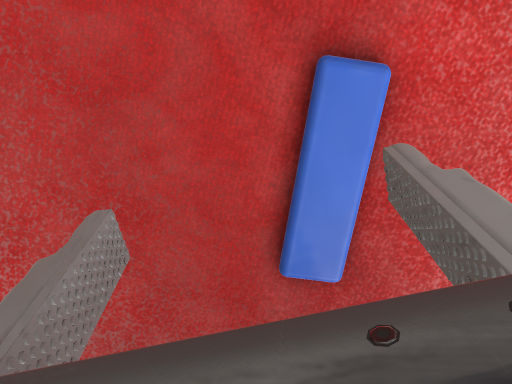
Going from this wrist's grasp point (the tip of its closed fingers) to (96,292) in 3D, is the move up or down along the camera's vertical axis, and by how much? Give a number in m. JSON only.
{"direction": "down", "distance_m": 0.029}

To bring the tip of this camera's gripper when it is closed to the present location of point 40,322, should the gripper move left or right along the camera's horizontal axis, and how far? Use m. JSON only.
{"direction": "left", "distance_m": 0.055}

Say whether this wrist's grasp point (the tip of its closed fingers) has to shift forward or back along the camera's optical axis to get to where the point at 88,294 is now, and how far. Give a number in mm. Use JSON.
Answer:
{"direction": "back", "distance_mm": 36}

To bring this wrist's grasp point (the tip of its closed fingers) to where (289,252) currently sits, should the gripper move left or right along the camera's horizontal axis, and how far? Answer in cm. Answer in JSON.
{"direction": "right", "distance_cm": 3.2}

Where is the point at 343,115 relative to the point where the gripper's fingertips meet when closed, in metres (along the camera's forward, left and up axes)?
(0.177, -0.072, 0.067)

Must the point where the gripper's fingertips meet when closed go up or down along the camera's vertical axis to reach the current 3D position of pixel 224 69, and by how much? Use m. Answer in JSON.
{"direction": "up", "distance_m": 0.104}

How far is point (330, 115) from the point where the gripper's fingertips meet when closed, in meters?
0.20

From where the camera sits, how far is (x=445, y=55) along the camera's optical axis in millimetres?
363

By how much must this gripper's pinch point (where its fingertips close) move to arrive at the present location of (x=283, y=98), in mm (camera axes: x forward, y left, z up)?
(188, -25, 82)

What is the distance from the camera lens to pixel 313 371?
0.06 m

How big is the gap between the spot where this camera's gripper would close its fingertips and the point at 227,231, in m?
0.23

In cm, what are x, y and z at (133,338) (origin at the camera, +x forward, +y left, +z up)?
(45.6, 12.3, -14.8)

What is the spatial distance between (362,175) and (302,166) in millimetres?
51

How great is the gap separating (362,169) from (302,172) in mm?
50

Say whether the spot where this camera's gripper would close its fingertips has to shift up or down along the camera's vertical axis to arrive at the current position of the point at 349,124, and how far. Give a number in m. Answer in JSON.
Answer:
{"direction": "up", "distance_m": 0.060}

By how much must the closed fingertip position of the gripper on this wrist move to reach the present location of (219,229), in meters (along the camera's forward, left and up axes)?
(0.229, 0.031, -0.029)

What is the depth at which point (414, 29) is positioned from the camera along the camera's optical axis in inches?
14.00

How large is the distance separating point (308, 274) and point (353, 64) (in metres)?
0.19

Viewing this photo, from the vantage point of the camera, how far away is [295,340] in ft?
0.23

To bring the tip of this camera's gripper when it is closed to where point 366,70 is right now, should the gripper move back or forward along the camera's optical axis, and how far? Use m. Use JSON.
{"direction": "forward", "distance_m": 0.165}
